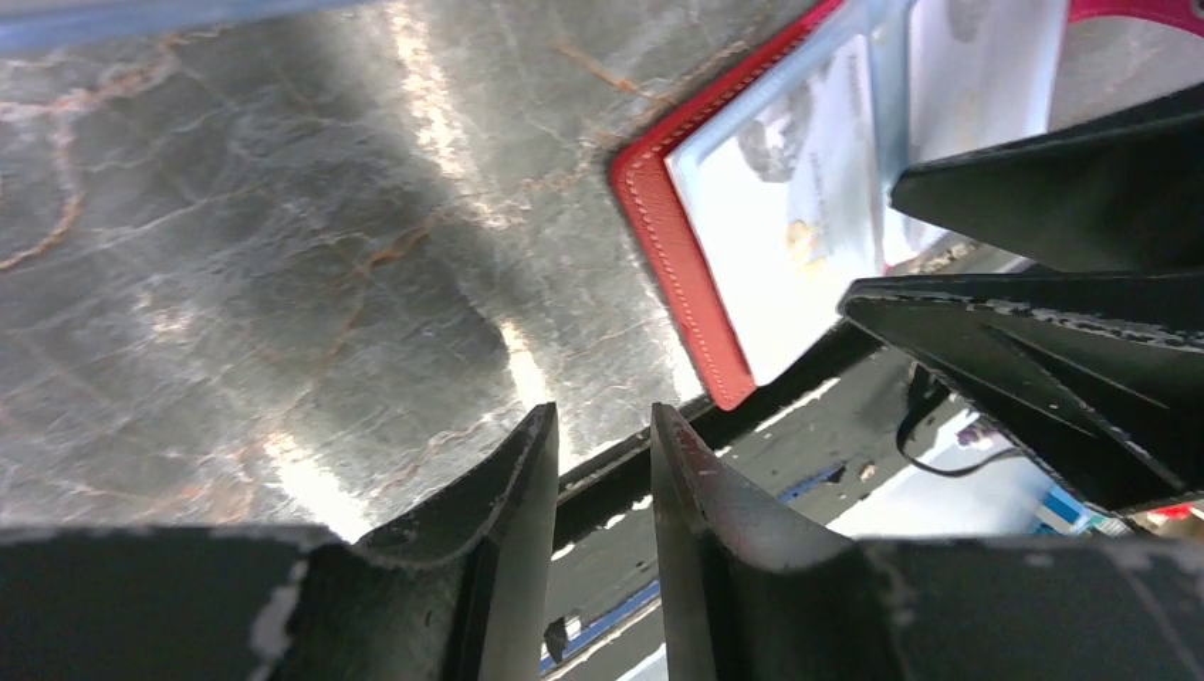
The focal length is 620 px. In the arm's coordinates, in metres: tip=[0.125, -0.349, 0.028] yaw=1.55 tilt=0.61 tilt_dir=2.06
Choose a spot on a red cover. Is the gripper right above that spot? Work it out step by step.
Red cover: pixel (641, 183)
Where the gripper would land: (562, 373)
Gap right in the image ≈ 0.020 m
Gap up in the image ≈ 0.049 m
Image right, in the arm's axes = (cos(yaw), sin(yaw)) = (cos(1.55), sin(1.55)) = (0.021, 1.000)
Image up, in the arm's axes = (-sin(yaw), cos(yaw)) = (-1.000, 0.021)
Move = gap right × image right + gap up × image up = 0.020 × (0.021, 1.000) + 0.049 × (-1.000, 0.021) = (-0.049, 0.021) m
Target = tip + move = (0.125, -0.349) + (-0.049, 0.021) = (0.076, -0.328) m
Length of the move = √((-0.049)² + 0.021²) = 0.053 m
Lined up (within 0.02 m)? 0.053 ≥ 0.02, so no
